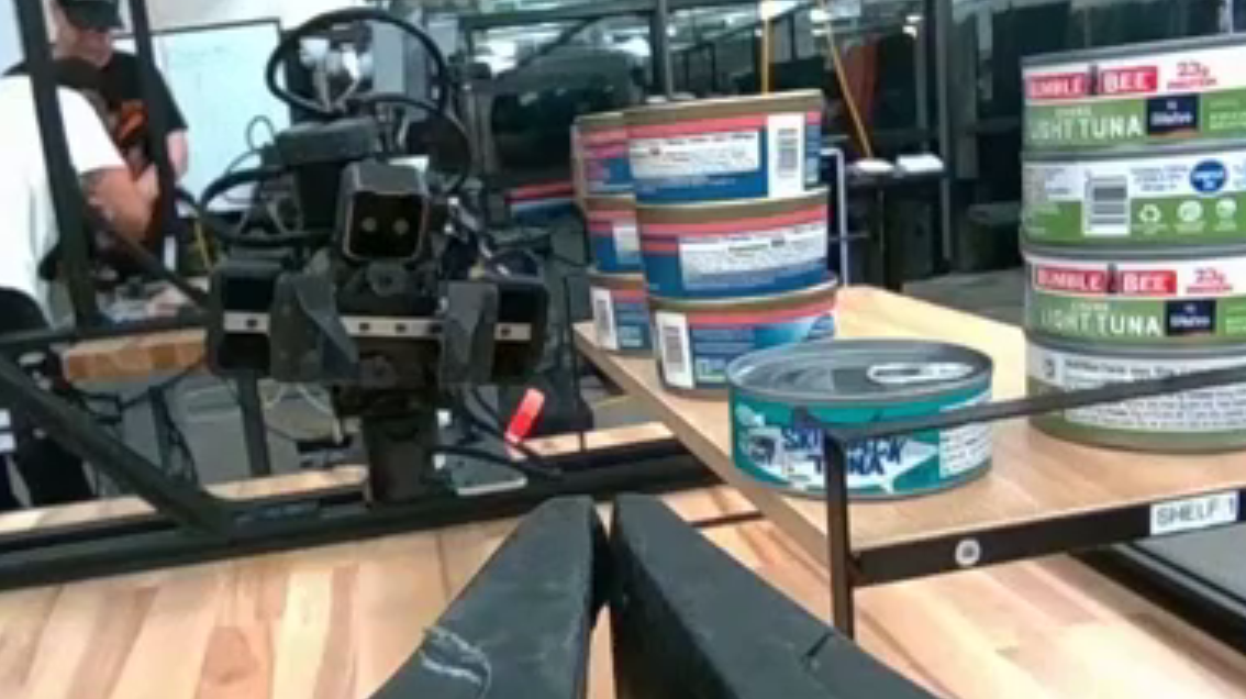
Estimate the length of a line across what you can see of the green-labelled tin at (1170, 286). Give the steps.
Physical size: about 3.2 cm
Endpoints: (1169, 253), (1172, 345)
Apparent size = sqrt((1172 - 1169)^2 + (345 - 253)^2) = 92 px
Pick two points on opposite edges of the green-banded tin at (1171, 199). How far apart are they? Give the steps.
Physical size: about 3.4 cm
Endpoints: (1167, 145), (1176, 244)
Apparent size = sqrt((1176 - 1167)^2 + (244 - 145)^2) = 99 px
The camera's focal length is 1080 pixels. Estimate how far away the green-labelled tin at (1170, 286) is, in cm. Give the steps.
Distance = focal length * physical size / apparent size = 1080 * 3.2 / 92 = 37.6 cm
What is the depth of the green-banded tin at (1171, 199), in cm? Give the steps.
Distance = focal length * physical size / apparent size = 1080 * 3.4 / 99 = 37.1 cm
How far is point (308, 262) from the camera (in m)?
0.57
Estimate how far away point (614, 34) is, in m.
3.93
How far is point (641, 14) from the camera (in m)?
3.93
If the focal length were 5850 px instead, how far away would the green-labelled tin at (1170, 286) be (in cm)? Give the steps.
Distance = focal length * physical size / apparent size = 5850 * 3.2 / 92 = 203.5 cm
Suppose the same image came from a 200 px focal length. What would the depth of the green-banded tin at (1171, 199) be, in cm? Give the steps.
Distance = focal length * physical size / apparent size = 200 * 3.4 / 99 = 6.9 cm
